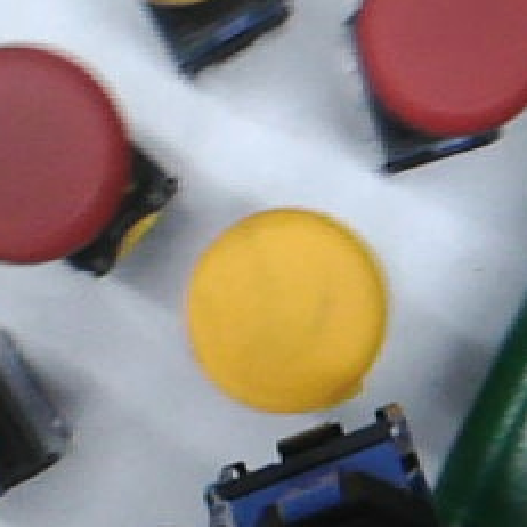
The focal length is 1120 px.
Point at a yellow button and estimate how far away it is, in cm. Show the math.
Pixel: (288, 297)
Opposite edges: (286, 211), (286, 411)
Apparent span = 411 - 211 = 200 px
Physical span ≈ 3.8 cm
Distance = focal length · physical span / apparent span = 1120 · 3.8 / 200 = 21.3 cm
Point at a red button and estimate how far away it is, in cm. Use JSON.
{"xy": [19, 147], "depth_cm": 20.0}
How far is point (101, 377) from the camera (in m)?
0.279
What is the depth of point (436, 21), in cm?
20.4
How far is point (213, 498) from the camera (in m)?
0.160
